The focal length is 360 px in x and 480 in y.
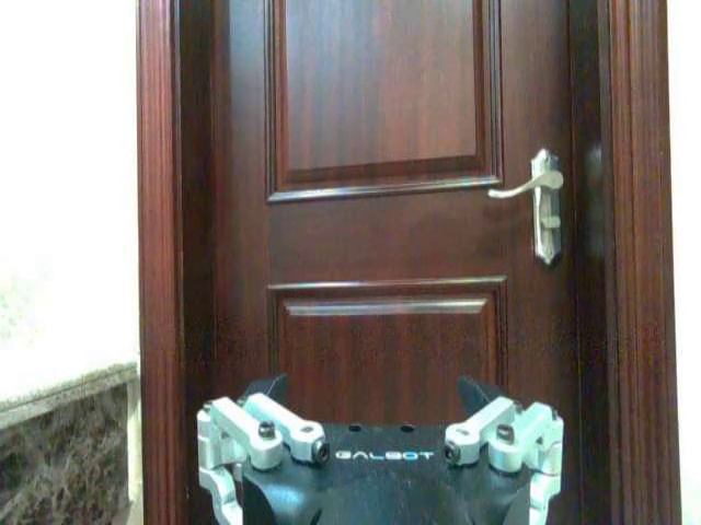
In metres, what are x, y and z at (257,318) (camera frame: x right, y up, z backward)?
(-0.196, -0.076, -0.705)

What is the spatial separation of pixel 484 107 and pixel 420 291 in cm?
27.6

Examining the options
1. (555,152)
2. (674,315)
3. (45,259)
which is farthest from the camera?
(45,259)

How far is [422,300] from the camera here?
65.5cm

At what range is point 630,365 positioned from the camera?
495mm

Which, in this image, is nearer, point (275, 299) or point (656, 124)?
point (656, 124)

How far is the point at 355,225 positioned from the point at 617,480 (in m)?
0.51

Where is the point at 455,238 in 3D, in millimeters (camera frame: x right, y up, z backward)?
(180, 40, -646)

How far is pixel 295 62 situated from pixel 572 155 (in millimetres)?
526

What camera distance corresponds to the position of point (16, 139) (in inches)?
27.15

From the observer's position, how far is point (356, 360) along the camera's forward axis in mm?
674

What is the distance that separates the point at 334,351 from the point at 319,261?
0.13 meters

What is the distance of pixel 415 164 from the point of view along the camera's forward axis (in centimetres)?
66.1

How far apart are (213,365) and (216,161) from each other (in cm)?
31.0

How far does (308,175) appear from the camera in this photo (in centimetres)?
69.4

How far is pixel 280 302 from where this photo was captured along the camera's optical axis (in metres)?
0.70

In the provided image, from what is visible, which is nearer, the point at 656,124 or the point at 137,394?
the point at 656,124

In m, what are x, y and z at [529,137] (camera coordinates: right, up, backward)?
(0.307, 0.174, -0.626)

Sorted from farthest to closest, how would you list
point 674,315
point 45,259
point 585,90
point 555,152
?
point 45,259
point 555,152
point 585,90
point 674,315

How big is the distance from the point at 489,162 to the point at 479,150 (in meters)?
0.02

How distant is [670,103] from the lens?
0.50m

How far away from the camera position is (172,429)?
23.90 inches

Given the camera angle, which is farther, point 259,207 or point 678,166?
point 259,207
